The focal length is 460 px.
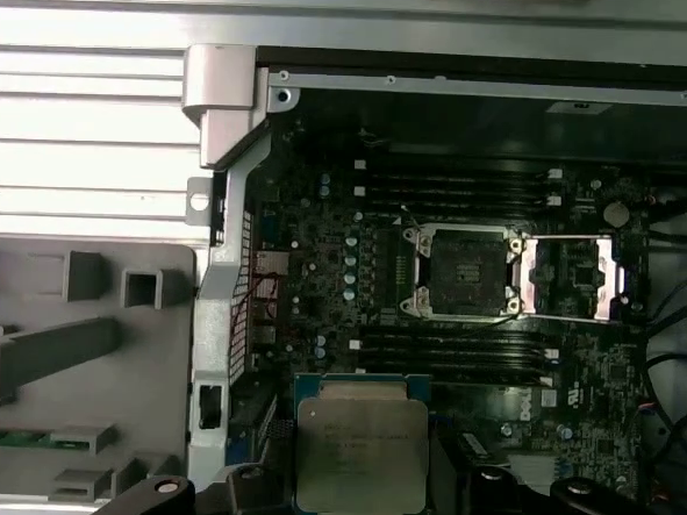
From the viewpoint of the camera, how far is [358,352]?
35.3 cm

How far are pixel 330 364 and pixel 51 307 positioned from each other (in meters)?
0.23

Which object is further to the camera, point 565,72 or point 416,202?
point 416,202

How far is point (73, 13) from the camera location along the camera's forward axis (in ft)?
1.26

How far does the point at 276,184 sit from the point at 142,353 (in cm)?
17.5

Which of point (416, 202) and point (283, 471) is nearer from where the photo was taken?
point (283, 471)

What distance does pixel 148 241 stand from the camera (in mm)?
380

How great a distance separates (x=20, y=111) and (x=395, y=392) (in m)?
0.41

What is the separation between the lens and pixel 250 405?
28.2 centimetres

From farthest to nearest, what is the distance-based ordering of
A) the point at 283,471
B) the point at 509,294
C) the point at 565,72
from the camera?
the point at 509,294
the point at 565,72
the point at 283,471

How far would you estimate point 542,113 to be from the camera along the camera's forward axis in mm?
244

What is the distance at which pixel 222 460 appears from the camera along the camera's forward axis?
0.682 ft

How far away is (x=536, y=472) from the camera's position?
35.9 centimetres

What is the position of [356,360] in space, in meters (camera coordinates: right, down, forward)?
(0.010, 0.079, 0.353)

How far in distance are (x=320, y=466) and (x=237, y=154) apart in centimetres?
14.7

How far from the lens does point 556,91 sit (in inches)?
8.45

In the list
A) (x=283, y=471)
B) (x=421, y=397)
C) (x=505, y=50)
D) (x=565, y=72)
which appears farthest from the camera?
(x=505, y=50)

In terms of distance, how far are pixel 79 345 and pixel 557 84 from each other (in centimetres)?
33.6

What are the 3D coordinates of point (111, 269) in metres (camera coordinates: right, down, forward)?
(-0.190, 0.010, 0.372)

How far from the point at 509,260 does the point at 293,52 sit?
0.23m

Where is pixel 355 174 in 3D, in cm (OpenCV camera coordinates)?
(0.9, -6.3, 35.3)

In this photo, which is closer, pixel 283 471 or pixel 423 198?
pixel 283 471

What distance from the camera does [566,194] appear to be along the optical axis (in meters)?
0.36
